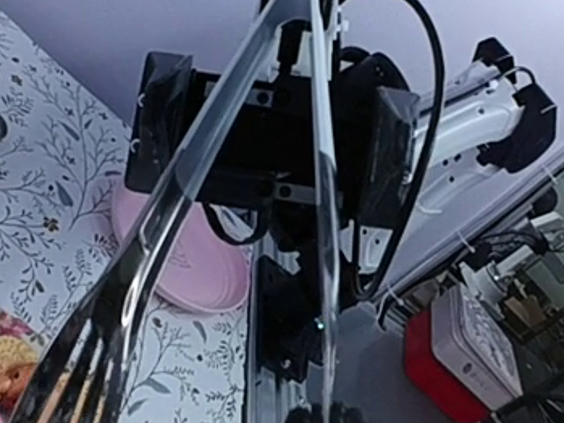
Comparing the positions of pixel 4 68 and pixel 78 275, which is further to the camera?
pixel 4 68

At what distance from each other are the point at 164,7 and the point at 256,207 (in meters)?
0.523

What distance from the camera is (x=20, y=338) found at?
38.7cm

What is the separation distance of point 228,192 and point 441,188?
32.9 centimetres

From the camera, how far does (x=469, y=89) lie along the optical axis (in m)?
0.441

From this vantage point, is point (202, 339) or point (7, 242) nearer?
point (7, 242)

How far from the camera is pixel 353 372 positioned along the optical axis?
760 mm

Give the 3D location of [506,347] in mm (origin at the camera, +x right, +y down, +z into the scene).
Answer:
(410, 261, 946)

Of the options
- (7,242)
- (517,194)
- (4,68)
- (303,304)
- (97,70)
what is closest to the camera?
(7,242)

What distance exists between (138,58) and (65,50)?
0.110 m

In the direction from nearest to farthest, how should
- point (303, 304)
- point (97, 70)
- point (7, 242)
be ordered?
point (7, 242)
point (303, 304)
point (97, 70)

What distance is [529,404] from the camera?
3.494 m

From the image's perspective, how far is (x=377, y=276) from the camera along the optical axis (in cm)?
61.6

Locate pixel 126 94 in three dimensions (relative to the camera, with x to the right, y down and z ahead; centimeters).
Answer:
(-22.4, -16.4, 75.9)

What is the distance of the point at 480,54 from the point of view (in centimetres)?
46.1

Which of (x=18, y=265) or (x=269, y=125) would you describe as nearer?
(x=269, y=125)

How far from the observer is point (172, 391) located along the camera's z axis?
0.492 m

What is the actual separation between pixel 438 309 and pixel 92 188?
0.636 metres

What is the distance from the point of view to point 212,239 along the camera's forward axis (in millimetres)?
701

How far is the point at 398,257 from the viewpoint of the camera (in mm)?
944

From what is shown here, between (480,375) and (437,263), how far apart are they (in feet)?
0.686

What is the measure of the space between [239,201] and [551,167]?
2.414 feet

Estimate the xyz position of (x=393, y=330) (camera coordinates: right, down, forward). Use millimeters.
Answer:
(197, 216, 964)
